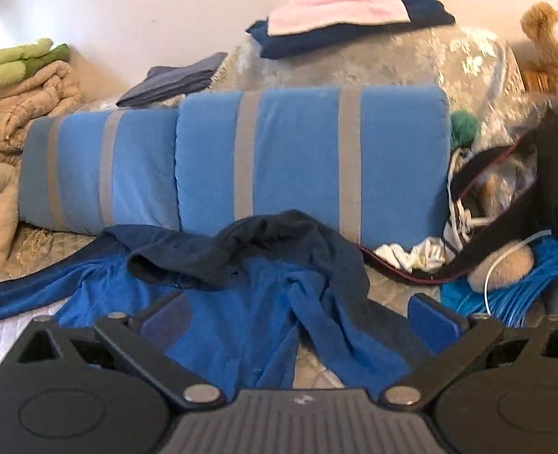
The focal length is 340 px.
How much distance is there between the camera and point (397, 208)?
62.8 cm

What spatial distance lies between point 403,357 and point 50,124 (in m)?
1.067

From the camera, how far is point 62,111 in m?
1.034

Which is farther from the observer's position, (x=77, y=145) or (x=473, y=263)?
(x=77, y=145)

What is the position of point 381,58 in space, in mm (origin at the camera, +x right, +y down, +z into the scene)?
(218, -363, 654)

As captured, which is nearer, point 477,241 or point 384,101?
point 477,241

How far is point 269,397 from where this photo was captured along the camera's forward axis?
2.26 inches

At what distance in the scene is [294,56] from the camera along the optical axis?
70.1cm

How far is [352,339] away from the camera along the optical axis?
18.96 inches

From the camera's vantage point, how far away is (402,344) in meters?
0.471

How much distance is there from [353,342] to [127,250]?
0.573 metres

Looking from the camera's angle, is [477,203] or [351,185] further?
[351,185]

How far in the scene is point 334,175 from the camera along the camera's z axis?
0.648 metres

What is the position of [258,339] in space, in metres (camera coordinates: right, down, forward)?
(-0.034, 0.174, 0.513)

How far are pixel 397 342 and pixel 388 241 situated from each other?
229 millimetres

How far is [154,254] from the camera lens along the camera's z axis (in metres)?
0.650

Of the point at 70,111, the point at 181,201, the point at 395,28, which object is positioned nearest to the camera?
the point at 395,28

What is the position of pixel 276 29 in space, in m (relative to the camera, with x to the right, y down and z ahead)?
(-0.012, -0.420, 0.646)

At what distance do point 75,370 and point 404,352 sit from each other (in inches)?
18.91

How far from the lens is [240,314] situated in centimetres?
57.8

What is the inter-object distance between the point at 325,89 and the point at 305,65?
10.4cm

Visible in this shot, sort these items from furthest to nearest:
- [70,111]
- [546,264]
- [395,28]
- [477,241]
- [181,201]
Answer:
[70,111] → [181,201] → [395,28] → [477,241] → [546,264]

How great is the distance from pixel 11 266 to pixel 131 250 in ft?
1.511
